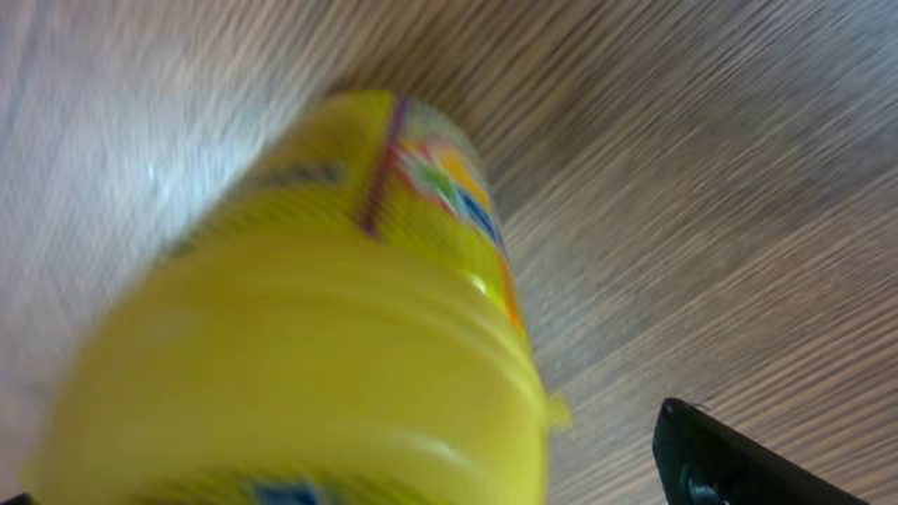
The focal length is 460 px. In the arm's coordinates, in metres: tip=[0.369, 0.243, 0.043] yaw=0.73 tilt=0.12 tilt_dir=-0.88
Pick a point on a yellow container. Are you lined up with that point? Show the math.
Yellow container: pixel (310, 309)
Where the gripper would land: (446, 272)
Offset right in the picture ≈ -0.020 m
Offset up in the picture ≈ 0.035 m (measured parallel to the ground, though from here the point appears below the landing spot)
Picture right, in the arm's axes = (cos(yaw), sin(yaw)) = (cos(0.73), sin(0.73)) = (0.745, 0.667)
Picture up, in the arm's axes = (-sin(yaw), cos(yaw)) = (-0.667, 0.745)
Move = offset right · picture right + offset up · picture up = -0.020 · (0.745, 0.667) + 0.035 · (-0.667, 0.745) = (-0.038, 0.013) m
New position = tip + move = (0.369, 0.243) + (-0.038, 0.013) = (0.331, 0.256) m
Length of the move = √((-0.038)² + 0.013²) = 0.040 m
Lined up (within 0.02 m)? 0.040 ≥ 0.02, so no
